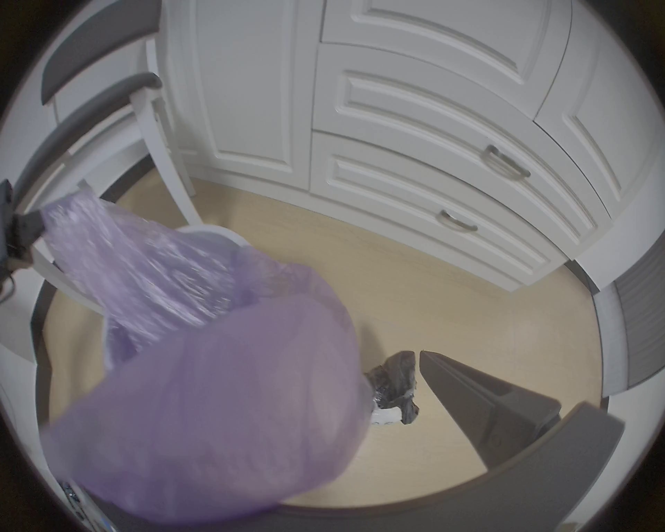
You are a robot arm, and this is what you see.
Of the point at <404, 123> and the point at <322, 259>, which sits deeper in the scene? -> The point at <322, 259>
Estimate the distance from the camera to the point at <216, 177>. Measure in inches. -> 22 in
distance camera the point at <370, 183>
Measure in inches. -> 16 in
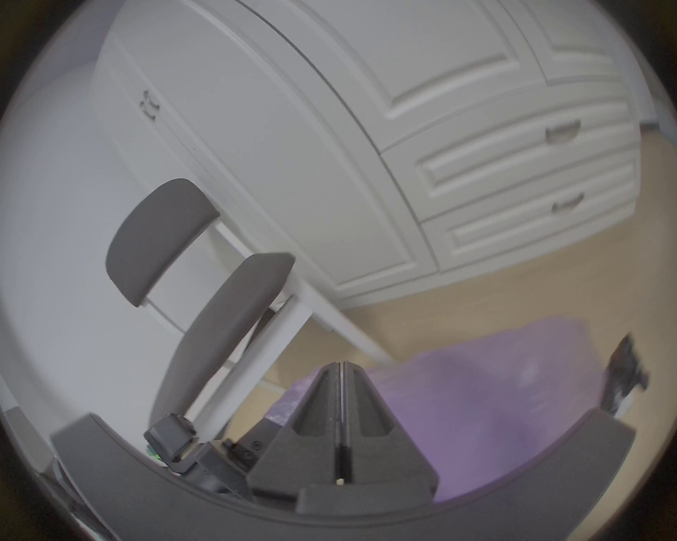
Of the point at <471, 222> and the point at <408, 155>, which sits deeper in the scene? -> The point at <471, 222>
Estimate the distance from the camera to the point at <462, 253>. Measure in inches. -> 17 in
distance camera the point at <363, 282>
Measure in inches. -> 24 in
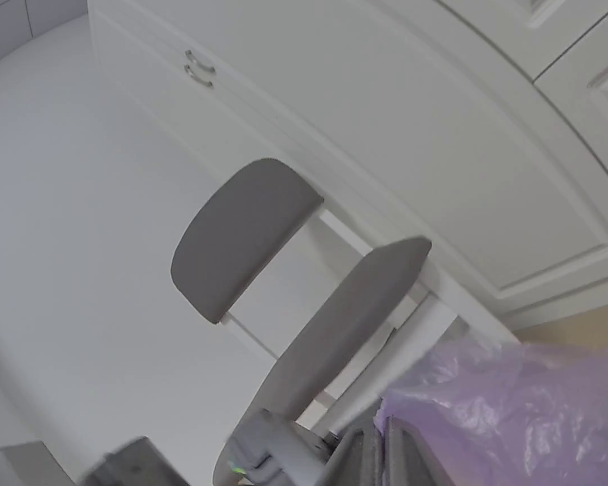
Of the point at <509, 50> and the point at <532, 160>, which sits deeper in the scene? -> The point at <532, 160>
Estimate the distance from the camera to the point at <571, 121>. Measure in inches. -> 11 in
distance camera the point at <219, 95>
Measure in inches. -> 28 in
